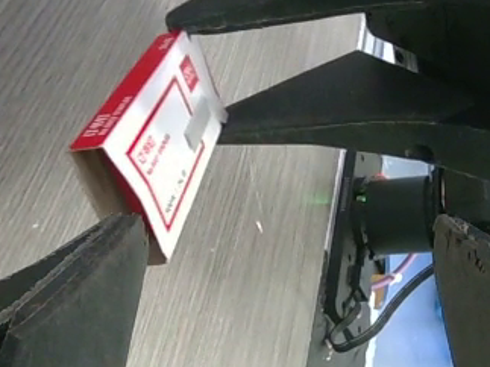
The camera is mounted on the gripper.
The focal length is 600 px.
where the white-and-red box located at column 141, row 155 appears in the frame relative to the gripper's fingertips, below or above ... above
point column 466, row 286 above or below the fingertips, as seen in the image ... below
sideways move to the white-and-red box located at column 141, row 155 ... 37 mm to the left
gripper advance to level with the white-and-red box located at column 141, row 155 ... 16 mm
